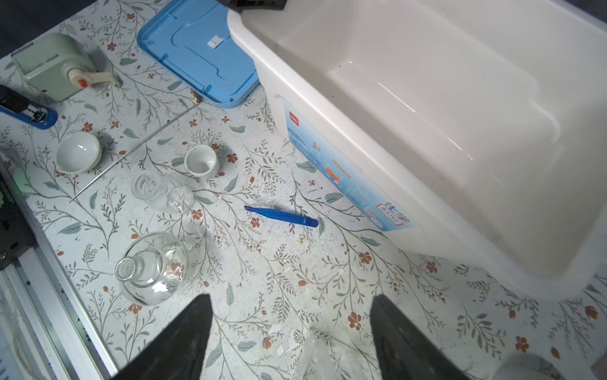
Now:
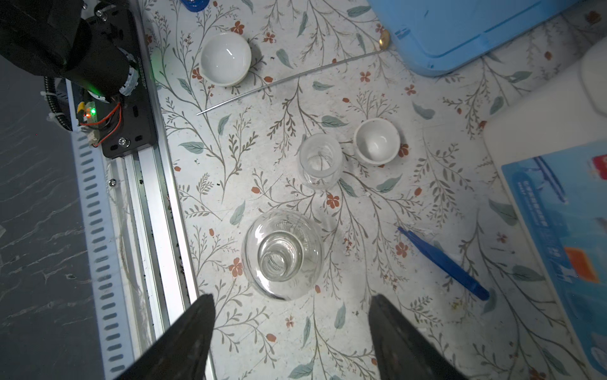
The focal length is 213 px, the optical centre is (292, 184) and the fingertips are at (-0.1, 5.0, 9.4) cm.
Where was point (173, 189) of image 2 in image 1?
[60, 272]
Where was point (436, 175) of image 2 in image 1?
[259, 164]
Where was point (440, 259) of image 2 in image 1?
[281, 215]
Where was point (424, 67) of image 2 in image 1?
[227, 103]
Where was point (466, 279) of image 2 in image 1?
[301, 219]
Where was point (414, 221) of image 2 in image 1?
[256, 199]
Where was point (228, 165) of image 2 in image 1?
[106, 228]
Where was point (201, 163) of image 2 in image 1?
[82, 238]
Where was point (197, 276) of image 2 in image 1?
[102, 333]
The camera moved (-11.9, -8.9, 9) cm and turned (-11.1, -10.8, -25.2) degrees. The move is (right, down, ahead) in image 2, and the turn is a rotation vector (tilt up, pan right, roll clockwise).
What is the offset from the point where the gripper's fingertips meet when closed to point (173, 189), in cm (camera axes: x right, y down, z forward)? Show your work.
Same point in image 1: (60, 272)
Lens distortion: small, but non-square pixels can throw off triangulation
Estimated depth ~ 26.9 cm
Right of the camera = (x - centre x) * depth / focal length = (173 - 292) * 26.9 / 213 = -15.0 cm
Down from the camera = (y - centre y) * depth / focal length = (189 - 184) * 26.9 / 213 = 0.6 cm
From the fingertips = (right, down, depth) - fingertips = (-15.0, 0.6, 26.9) - (-0.1, 5.0, 9.4) = (-14.9, -4.4, 17.5) cm
If I closed now, would that point be between the fingertips? no
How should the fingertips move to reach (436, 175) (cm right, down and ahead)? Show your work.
Same point in image 1: (259, 164)
Lens distortion: small
Corrected for the turn = (259, 164) rotated by (11.1, 10.8, 25.2) degrees = (319, 119)
Shift in x = 319 - 436 = -117 px
Pixels from centre = 319 - 292 = 27 px
Depth = (focal length * move right - pixels from centre * move ahead) / shift = (213 * (-11.9) - 27 * 9) / (-117) = (-2534.7 - 243) / (-117) = -2777.7 / (-117) = 23.7 cm
Right of the camera = (x - centre x) * depth / focal length = (436 - 292) * 23.7 / 213 = 16.0 cm
Down from the camera = (y - centre y) * depth / focal length = (175 - 184) * 23.7 / 213 = -1.0 cm
From the fingertips = (right, down, depth) - fingertips = (16.0, -1.0, 23.7) - (-0.1, 5.0, 9.4) = (16.1, -6.0, 14.3) cm
If I closed now, would that point be between the fingertips? no
